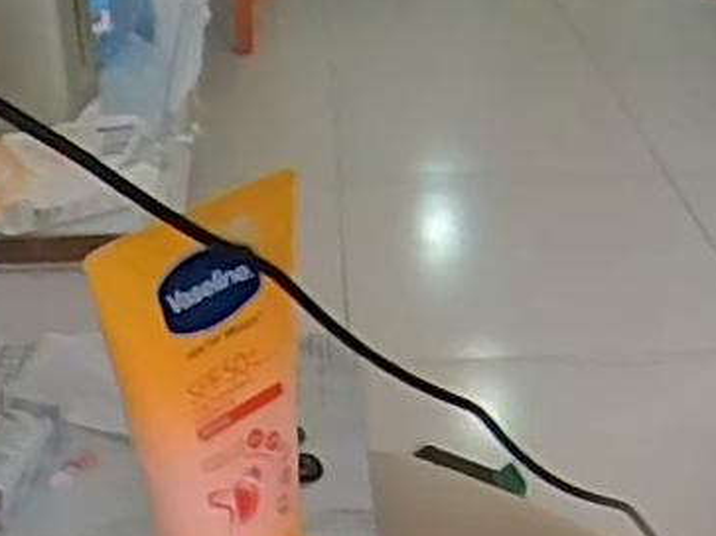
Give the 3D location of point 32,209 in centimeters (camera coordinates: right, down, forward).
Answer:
(-27.0, -4.8, 95.5)

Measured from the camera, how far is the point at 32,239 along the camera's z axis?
0.98 meters

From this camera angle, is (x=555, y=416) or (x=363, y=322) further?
(x=363, y=322)

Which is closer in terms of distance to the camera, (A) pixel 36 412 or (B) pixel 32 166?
(A) pixel 36 412

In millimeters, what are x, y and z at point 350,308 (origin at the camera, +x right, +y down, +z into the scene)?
(-16, 82, 2360)

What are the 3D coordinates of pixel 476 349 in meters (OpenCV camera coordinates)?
(0.250, 0.173, 2.458)

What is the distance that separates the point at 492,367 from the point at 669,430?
277 mm

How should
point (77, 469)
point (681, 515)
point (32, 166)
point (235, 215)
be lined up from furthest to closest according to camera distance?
point (681, 515), point (32, 166), point (77, 469), point (235, 215)

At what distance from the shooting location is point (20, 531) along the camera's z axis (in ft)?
1.78

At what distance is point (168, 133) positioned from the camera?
71.13 inches

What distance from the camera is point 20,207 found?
0.95 metres

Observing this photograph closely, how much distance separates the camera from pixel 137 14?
51.35 inches

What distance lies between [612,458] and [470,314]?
753 mm

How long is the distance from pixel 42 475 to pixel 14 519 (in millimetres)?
35

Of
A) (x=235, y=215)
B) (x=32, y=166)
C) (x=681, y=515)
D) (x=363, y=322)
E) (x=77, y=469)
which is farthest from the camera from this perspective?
(x=363, y=322)

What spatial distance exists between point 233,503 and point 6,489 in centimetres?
16.1

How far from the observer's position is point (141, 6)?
130.3 cm

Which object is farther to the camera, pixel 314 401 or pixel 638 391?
pixel 638 391

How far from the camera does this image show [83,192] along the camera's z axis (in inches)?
38.26

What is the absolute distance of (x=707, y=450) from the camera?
171.0 centimetres

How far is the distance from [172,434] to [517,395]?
4.380 feet

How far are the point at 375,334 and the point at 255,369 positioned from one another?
1938mm

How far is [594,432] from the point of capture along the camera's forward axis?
5.639 ft
